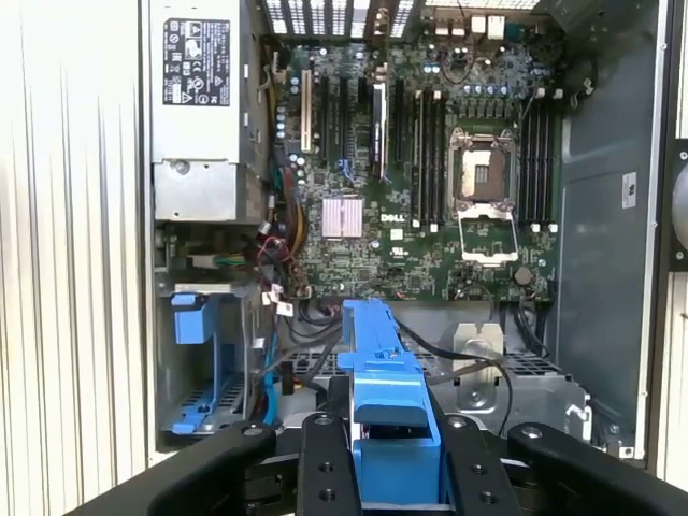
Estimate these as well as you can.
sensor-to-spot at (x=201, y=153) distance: 327 millimetres
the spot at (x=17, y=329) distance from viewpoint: 503 millimetres
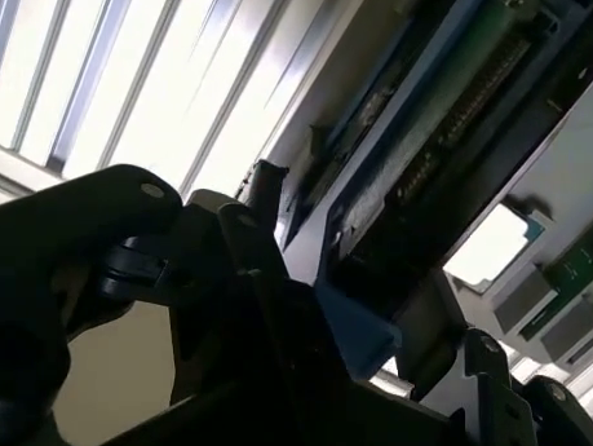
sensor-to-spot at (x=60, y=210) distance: 90 millimetres
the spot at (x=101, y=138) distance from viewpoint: 256 millimetres
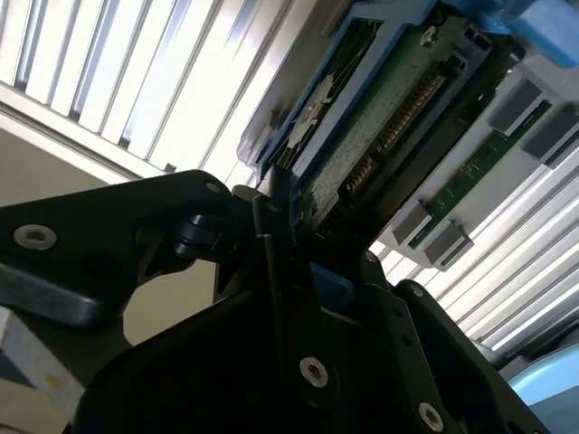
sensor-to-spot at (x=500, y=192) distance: 283 millimetres
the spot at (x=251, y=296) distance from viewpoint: 88 millimetres
